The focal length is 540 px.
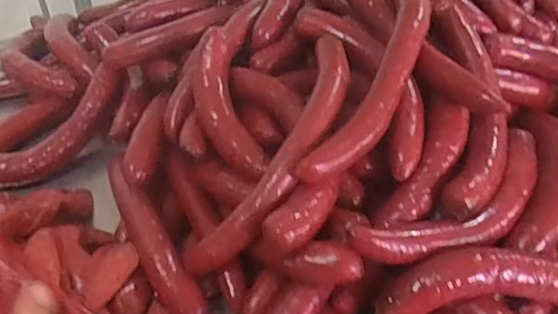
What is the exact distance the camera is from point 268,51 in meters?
0.652

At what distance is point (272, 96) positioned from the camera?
1.990 feet

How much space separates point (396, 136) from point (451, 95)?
8.1 centimetres

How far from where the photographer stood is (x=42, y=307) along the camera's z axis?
0.288 meters

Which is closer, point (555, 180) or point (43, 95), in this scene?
point (555, 180)

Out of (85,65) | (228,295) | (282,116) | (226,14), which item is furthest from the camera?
(85,65)

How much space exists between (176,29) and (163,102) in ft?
0.420

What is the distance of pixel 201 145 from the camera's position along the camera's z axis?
0.577 metres

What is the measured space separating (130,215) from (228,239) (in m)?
0.132

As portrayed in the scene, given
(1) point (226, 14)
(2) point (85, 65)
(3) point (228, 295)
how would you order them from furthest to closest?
(2) point (85, 65)
(1) point (226, 14)
(3) point (228, 295)

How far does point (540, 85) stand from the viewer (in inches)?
25.74

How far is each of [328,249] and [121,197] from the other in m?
0.252

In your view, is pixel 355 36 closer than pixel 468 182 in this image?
No

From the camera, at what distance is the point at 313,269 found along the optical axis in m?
0.495

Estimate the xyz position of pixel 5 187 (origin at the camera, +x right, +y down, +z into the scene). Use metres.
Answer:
(-0.353, 0.039, 0.696)

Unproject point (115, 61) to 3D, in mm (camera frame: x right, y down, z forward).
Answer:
(-219, -128, 724)

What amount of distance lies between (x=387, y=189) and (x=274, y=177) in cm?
12.0

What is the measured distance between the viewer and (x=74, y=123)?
716mm

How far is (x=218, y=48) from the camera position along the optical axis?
610mm

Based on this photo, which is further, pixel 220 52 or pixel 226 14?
pixel 226 14

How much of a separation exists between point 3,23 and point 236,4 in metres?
1.609

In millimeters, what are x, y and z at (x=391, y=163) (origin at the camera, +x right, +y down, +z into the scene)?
(115, 6, 551)

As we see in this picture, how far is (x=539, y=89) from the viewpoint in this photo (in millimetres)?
652
